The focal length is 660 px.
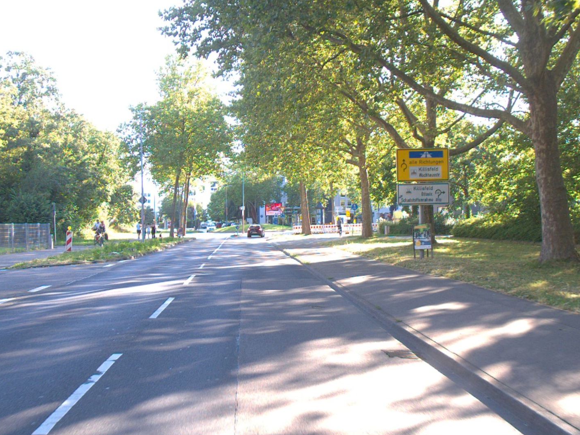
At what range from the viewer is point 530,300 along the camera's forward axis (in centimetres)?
1215

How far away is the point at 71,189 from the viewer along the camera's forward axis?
5873cm

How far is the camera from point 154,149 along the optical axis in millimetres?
65265

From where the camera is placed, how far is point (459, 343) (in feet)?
26.7

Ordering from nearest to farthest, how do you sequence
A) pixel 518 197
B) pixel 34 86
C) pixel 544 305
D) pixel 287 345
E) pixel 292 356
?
pixel 292 356, pixel 287 345, pixel 544 305, pixel 518 197, pixel 34 86

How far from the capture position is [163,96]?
6246 cm

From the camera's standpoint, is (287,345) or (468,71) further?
(468,71)

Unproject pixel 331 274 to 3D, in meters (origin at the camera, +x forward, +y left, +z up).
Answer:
(19.49, -1.21, -1.61)

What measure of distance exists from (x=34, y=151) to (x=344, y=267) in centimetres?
4010

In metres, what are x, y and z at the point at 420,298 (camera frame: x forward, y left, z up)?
(12.96, -2.54, -1.50)

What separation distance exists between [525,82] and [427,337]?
1284 centimetres

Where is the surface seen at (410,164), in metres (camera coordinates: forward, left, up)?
(24.22, -4.35, 1.83)

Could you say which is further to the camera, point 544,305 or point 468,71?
point 468,71

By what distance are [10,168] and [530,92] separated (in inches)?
1772

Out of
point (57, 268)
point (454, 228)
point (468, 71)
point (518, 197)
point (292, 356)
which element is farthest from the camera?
point (454, 228)

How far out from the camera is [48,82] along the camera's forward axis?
6701 cm

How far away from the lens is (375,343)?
8.68m

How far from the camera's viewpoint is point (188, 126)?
6760 centimetres

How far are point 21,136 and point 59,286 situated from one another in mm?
43463

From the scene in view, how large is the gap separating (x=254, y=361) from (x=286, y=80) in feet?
65.0

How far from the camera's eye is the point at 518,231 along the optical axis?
38.7 m

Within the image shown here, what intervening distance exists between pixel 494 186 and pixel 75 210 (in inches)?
1450

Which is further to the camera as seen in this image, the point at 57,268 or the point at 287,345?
the point at 57,268
